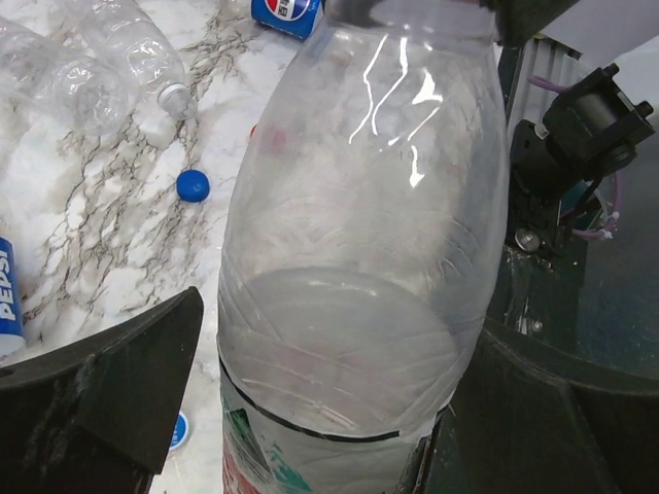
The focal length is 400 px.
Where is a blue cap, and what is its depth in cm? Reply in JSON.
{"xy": [193, 185], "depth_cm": 37.5}
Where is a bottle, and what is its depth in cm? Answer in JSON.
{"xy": [65, 82], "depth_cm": 33.4}
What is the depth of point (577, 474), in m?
0.066
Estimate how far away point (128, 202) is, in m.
0.366
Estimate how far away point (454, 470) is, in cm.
33.5
